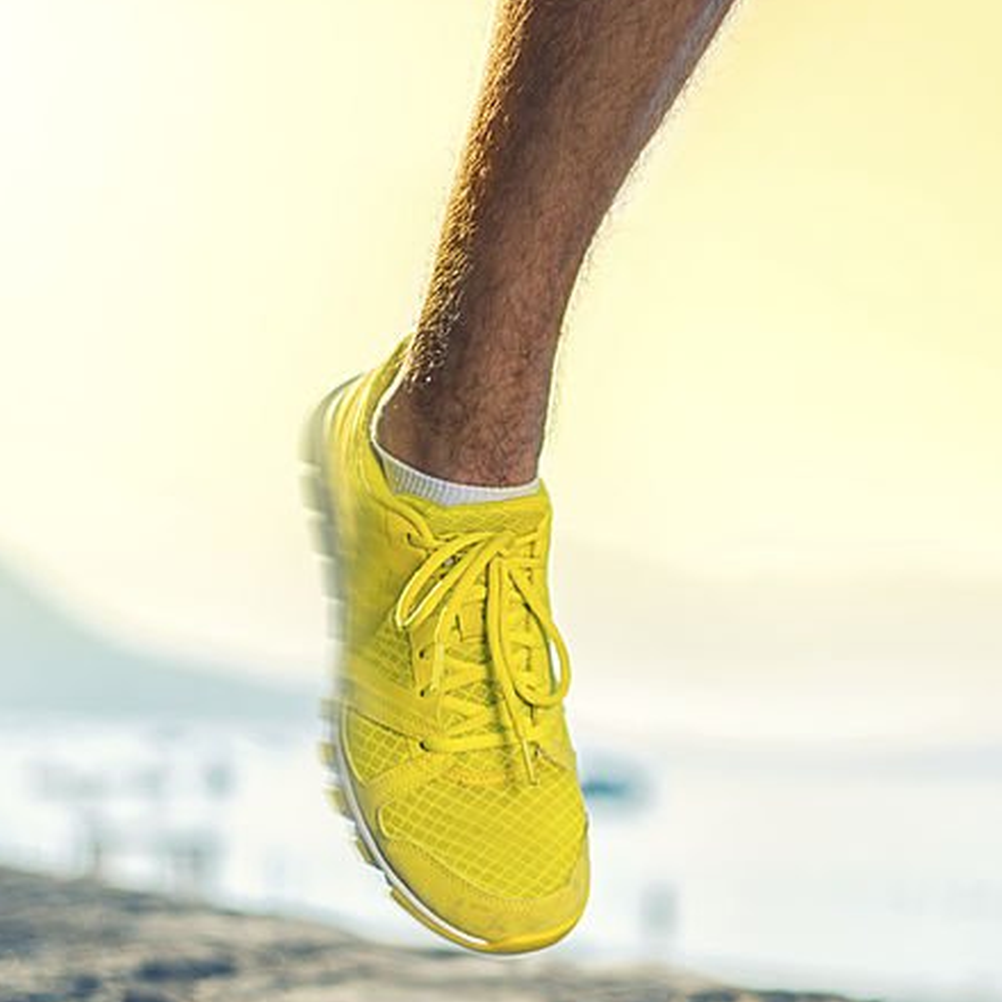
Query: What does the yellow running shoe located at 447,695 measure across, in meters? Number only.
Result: 0.11
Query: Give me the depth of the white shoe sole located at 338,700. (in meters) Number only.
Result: 1.44
